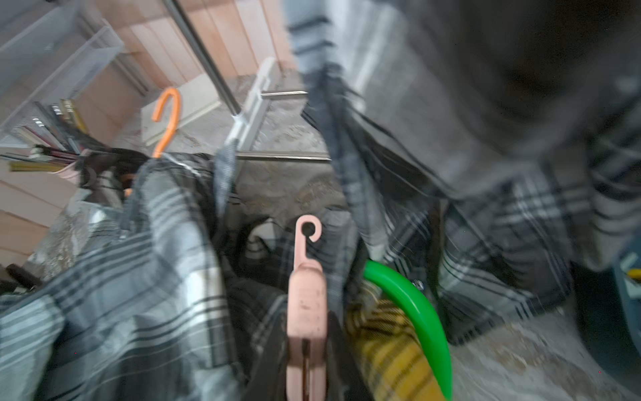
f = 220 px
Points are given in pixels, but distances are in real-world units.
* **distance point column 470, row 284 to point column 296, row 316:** 8 in
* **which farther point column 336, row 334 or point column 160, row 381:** point column 160, row 381
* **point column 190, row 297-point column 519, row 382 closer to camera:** point column 190, row 297
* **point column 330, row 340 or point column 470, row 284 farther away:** point column 470, row 284
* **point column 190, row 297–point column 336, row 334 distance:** 4 in
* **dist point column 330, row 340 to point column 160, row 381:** 5 in
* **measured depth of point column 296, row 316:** 3 in
